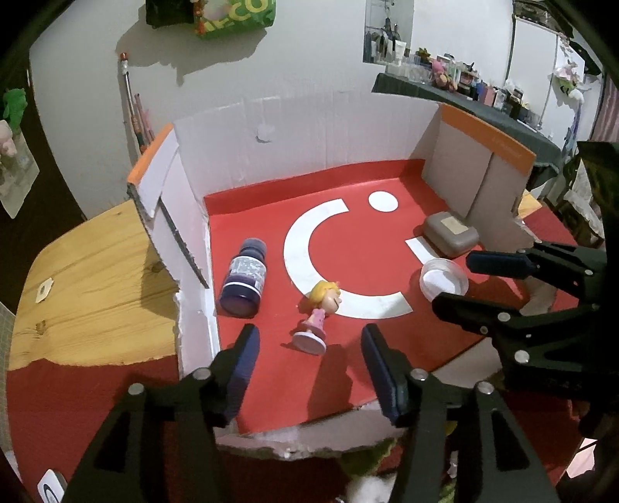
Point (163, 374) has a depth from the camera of 5.2 inches.
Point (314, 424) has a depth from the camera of 4.4 inches.
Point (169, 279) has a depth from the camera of 7.4 inches.
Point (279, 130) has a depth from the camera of 7.2 inches.
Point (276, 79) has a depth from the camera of 33.7 inches.
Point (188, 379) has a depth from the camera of 2.8 inches.
